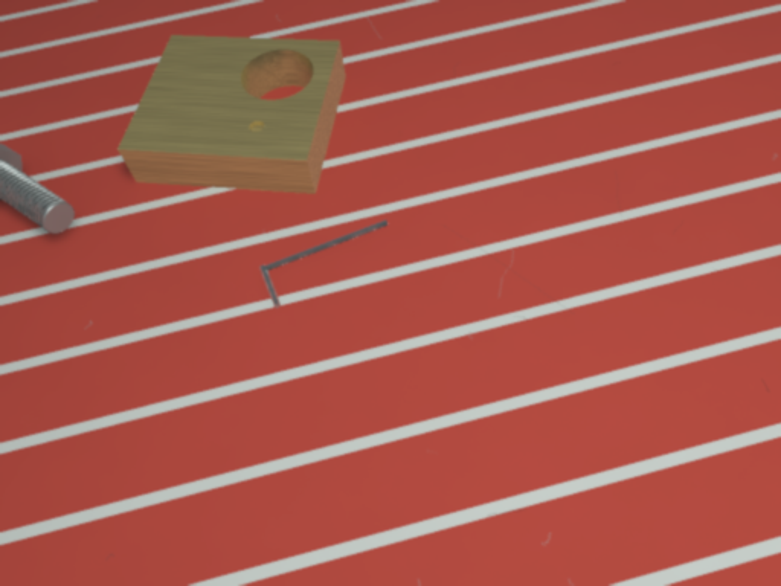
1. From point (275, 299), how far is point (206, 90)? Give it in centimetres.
14.5
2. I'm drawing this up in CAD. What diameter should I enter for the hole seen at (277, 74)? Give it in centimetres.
4.5
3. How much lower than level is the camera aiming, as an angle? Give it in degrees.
58
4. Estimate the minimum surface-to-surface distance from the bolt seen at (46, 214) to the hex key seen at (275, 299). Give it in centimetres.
11.5
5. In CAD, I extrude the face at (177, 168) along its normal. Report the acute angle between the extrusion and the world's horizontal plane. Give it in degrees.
0
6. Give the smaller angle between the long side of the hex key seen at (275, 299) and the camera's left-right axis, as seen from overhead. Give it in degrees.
23
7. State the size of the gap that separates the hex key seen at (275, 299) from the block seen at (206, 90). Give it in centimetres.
3.7
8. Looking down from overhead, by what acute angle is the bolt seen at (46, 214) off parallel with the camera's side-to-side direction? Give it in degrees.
36
